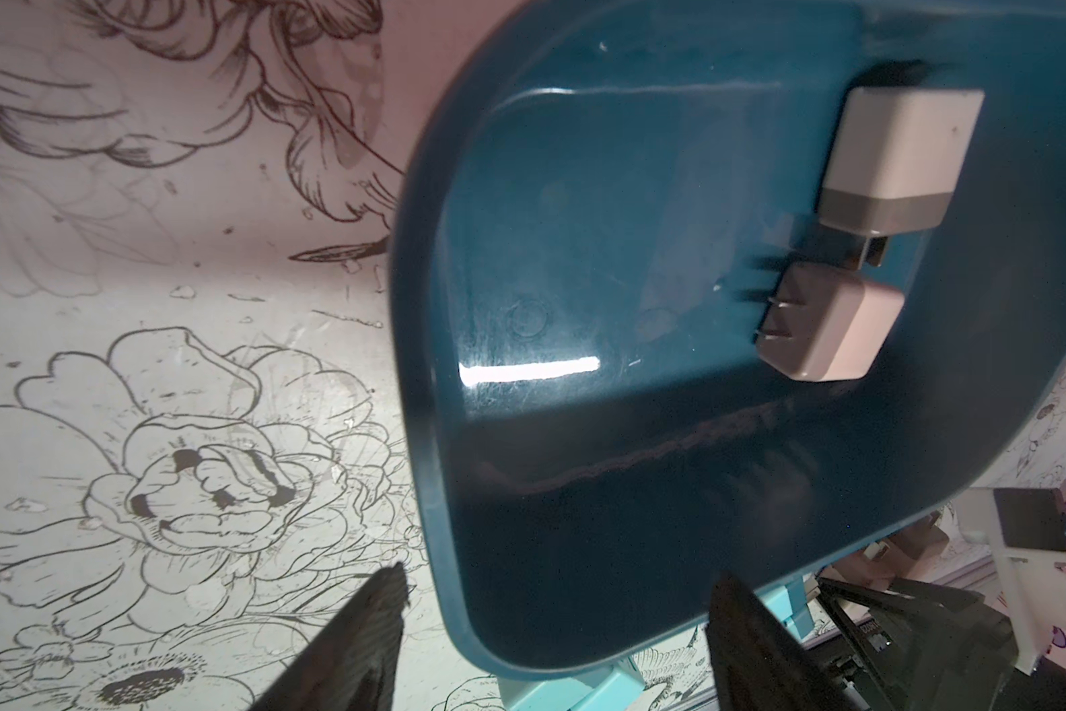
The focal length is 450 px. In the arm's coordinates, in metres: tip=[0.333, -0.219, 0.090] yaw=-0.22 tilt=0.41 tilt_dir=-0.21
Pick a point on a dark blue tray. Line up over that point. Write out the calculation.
Dark blue tray: at (614, 175)
Going straight down, the gripper lands at: (473, 403)
Offset right in the image: about 0.049 m
Offset up in the image: about 0.068 m
Image right, in the arm's axes = (cos(yaw), sin(yaw)) = (cos(-0.22), sin(-0.22)) = (0.976, -0.218)
Image up, in the arm's axes = (-sin(yaw), cos(yaw)) = (0.218, 0.976)
Move = offset right * image right + offset up * image up = 0.049 * (0.976, -0.218) + 0.068 * (0.218, 0.976) = (0.063, 0.056) m
Goal = tip + move = (0.333, -0.219) + (0.063, 0.056) = (0.396, -0.163) m
Distance to move = sqrt(0.063^2 + 0.056^2) = 0.084 m
Lined up to begin with (within 0.02 m)? 0.084 >= 0.02, so no
